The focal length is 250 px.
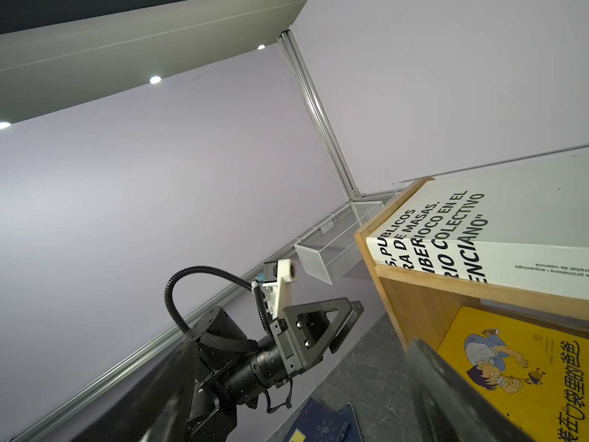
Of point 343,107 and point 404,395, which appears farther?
point 343,107

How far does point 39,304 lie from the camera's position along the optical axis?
1.780 ft

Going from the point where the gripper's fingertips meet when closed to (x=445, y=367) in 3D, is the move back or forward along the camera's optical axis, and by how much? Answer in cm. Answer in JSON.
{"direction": "back", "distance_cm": 1.8}

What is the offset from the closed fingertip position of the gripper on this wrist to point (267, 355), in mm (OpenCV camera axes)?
(-35, 115, 231)

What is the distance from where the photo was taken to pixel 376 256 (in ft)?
1.09

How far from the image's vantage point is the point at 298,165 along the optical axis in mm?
820

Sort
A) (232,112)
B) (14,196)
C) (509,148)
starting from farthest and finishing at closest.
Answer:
(232,112) > (14,196) > (509,148)

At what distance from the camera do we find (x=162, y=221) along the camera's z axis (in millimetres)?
644

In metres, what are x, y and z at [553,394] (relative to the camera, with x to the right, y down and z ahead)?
(0.303, 0.190, 0.288)

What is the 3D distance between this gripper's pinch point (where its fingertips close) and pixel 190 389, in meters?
0.04

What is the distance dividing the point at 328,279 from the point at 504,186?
462mm

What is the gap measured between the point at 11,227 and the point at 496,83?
0.98 metres

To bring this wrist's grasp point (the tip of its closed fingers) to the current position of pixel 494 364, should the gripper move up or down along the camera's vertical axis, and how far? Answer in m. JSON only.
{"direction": "down", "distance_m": 0.140}

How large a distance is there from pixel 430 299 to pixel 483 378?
110 millimetres

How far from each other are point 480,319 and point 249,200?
59.4cm

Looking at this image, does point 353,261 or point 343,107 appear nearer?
point 353,261

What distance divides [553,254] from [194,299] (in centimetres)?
69.7

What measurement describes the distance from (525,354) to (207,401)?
427 millimetres

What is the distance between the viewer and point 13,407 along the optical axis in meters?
0.53

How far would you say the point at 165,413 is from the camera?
0.08m

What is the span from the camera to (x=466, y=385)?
73 mm

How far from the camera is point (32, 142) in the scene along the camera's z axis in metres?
0.54

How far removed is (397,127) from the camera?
0.64 m

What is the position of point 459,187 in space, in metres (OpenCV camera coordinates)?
(0.218, -0.042, 0.320)

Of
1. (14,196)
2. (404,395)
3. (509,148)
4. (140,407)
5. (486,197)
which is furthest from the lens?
(404,395)

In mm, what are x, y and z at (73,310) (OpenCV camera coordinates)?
(-487, 184, 566)

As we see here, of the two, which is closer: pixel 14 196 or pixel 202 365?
pixel 202 365
